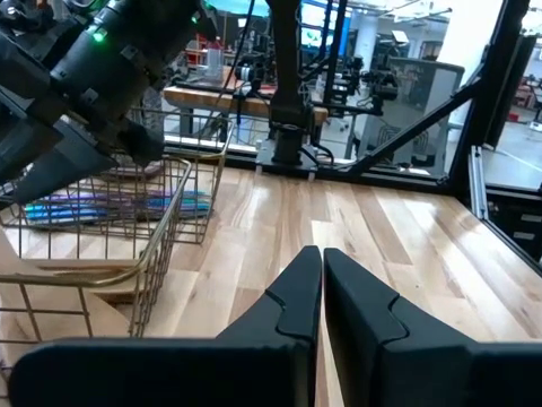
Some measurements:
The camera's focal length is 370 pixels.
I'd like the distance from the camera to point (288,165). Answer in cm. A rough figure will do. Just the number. 82
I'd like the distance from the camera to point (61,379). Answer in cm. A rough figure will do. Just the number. 4
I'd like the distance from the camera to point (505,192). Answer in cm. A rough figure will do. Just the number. 102
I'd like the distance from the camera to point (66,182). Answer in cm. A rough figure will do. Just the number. 30
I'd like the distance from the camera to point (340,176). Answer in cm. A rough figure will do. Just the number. 84
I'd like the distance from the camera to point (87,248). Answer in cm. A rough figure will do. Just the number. 47
